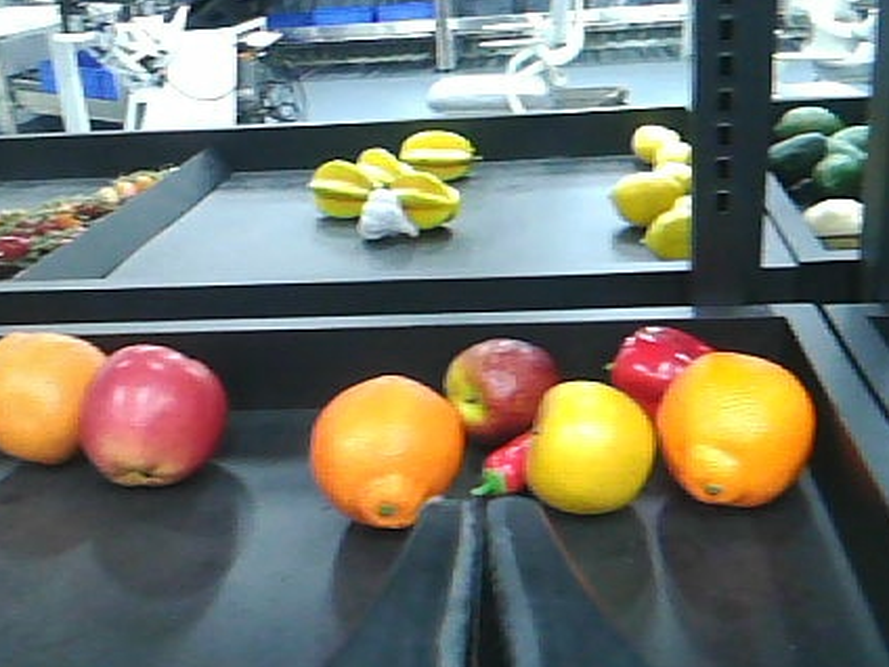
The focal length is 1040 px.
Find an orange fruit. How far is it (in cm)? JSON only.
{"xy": [386, 439], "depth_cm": 62.2}
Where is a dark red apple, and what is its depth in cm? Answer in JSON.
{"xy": [154, 407], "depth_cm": 68.5}
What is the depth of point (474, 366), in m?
0.721
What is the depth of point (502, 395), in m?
0.709
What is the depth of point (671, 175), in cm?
124.0
